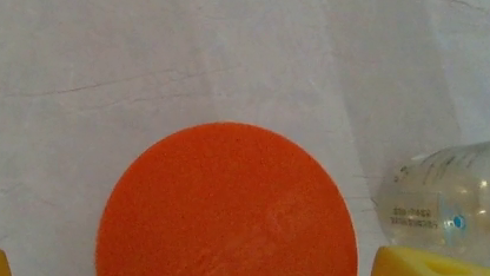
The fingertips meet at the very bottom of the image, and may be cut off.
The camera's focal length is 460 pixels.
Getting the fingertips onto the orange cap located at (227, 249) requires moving 0.7 cm right, 1.0 cm up and 0.3 cm back.
